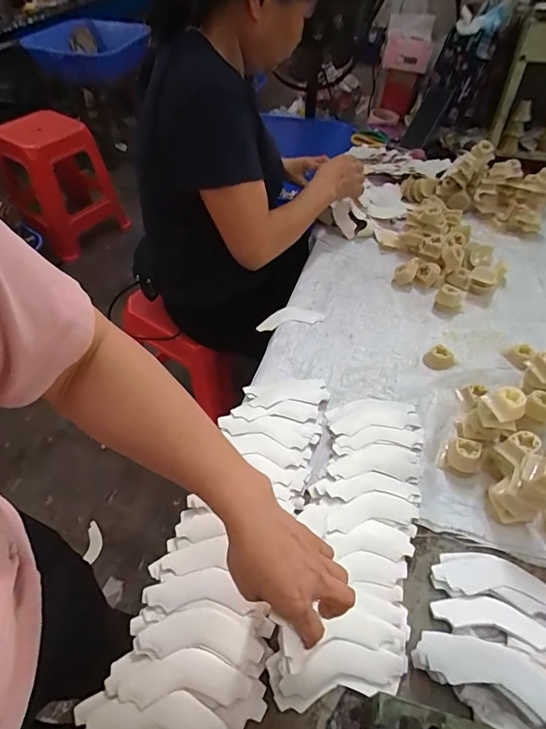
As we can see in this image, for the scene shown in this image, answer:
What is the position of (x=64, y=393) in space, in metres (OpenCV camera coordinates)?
(-0.151, 0.021, 0.315)

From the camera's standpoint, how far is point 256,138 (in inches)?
26.85

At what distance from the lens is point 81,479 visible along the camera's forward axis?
4.179ft

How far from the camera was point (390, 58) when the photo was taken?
1507 millimetres

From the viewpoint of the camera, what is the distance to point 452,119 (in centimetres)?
129.2

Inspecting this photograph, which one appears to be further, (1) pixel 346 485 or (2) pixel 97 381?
(1) pixel 346 485

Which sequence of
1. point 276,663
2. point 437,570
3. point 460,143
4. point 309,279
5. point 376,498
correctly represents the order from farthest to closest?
point 460,143 > point 309,279 > point 376,498 > point 437,570 > point 276,663

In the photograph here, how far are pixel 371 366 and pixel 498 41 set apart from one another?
941 mm

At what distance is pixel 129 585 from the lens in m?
1.083

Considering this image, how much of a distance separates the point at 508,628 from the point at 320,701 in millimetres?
202

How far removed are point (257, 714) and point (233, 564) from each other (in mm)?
180

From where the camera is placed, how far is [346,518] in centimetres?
50.6

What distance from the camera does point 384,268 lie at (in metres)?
0.861

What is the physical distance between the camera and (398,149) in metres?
1.162

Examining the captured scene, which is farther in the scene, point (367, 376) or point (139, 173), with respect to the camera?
point (139, 173)

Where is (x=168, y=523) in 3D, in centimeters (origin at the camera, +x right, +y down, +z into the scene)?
(-28.5, 43.2, 118.0)

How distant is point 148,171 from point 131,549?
0.920 meters

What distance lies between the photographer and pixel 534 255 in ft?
2.961

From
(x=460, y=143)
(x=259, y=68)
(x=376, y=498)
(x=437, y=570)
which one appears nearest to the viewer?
(x=437, y=570)

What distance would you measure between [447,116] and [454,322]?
0.875 m

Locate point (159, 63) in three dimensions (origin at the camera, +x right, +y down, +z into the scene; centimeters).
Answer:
(-17.6, -46.5, 67.3)

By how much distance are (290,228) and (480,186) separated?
0.562 metres

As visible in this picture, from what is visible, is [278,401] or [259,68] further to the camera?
[259,68]
